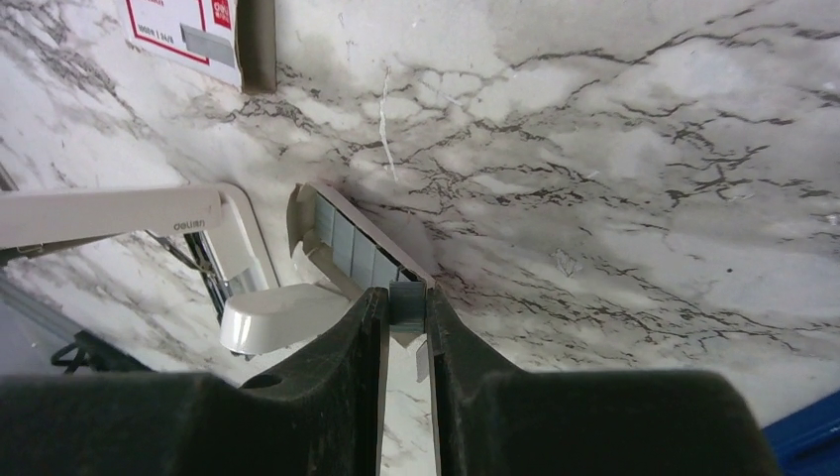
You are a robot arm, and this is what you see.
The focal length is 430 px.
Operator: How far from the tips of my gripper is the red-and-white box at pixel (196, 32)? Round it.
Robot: 13 cm
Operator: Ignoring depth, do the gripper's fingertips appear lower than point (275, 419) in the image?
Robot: no
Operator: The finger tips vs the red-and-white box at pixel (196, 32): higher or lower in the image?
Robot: lower
